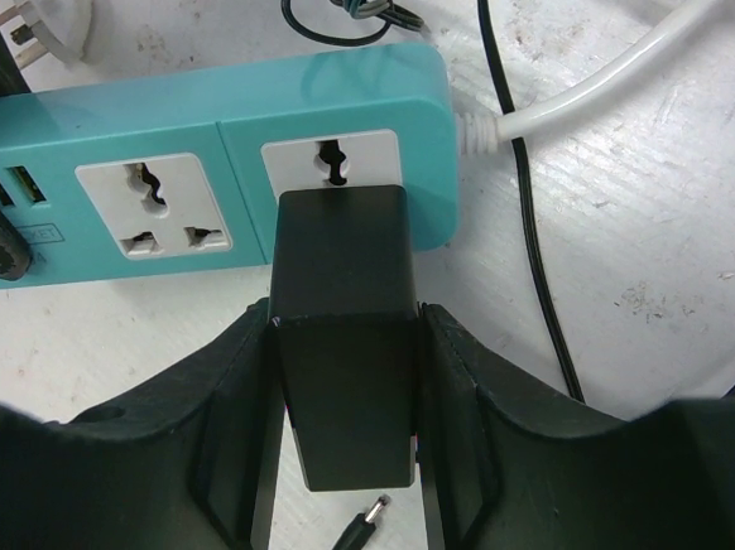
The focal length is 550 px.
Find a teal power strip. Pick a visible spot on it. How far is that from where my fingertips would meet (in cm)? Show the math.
Where the fingertips would meet: at (349, 313), depth ≈ 14.9 cm
Teal power strip: at (65, 152), depth ≈ 13.6 cm
Ahead = object depth - fingertip depth = 13.6 - 14.9 = -1.3 cm
Right of the fingertips ≈ -7.1 cm
Down from the fingertips ≈ -4.2 cm
Straight-line distance = √(ahead² + right² + down²) = √((-1.3)² + (-7.1)² + (-4.2)²) = 8.4 cm
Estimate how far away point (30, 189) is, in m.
0.146
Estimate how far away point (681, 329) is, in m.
0.151
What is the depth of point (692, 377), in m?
0.150
